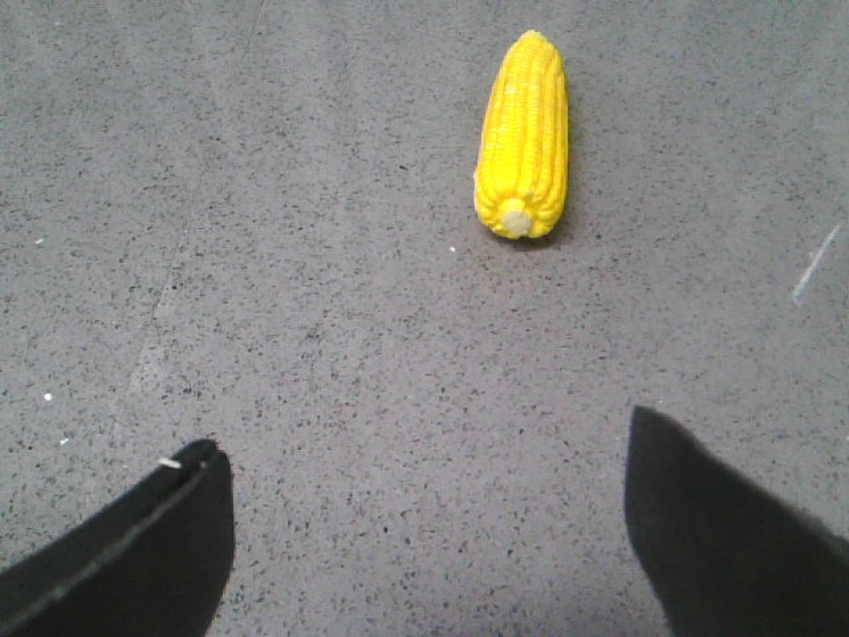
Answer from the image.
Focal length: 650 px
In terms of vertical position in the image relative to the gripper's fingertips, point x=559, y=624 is further down.
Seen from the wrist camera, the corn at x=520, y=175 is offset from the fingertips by 2 inches right.
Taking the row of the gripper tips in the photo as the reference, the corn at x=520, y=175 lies above it.
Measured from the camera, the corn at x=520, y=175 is 13 inches away.
